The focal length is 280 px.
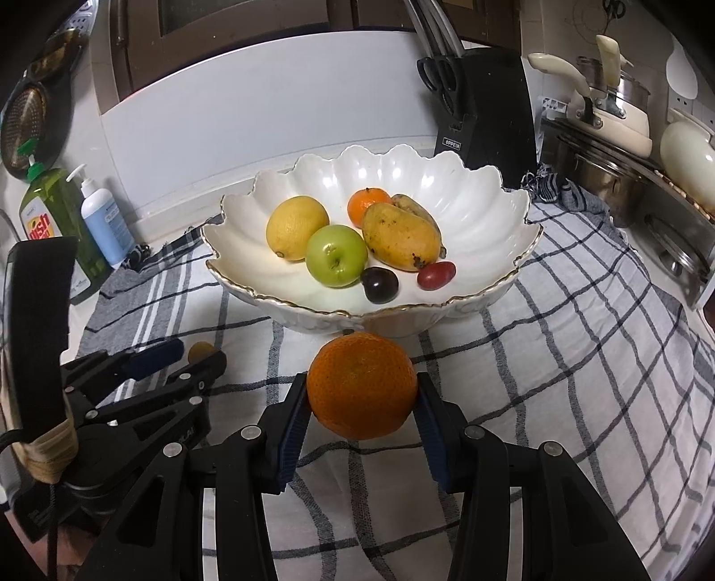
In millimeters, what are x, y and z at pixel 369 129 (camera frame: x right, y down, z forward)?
(12, -272, 360)

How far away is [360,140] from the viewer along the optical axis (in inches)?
14.58

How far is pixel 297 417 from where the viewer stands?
87mm

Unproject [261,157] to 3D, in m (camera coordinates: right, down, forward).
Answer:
(-0.148, -0.224, 0.348)

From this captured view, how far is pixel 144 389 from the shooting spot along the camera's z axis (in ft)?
0.567

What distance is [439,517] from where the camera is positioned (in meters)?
0.110

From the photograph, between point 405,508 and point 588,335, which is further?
point 588,335

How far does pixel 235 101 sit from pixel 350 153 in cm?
18.8

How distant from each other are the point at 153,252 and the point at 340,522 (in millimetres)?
424

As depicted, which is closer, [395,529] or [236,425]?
[395,529]

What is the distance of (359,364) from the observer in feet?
0.326

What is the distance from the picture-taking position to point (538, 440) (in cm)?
13.1

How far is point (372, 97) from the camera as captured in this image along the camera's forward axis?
32.1 centimetres

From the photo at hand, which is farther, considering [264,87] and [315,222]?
[264,87]

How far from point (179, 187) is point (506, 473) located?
485 millimetres

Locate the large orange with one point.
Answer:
[362,384]

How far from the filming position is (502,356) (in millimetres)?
176

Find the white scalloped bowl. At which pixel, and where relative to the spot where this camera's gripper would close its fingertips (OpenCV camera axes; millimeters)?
[491, 201], offset (129, -142, 110)

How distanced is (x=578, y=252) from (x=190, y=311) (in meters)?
0.434
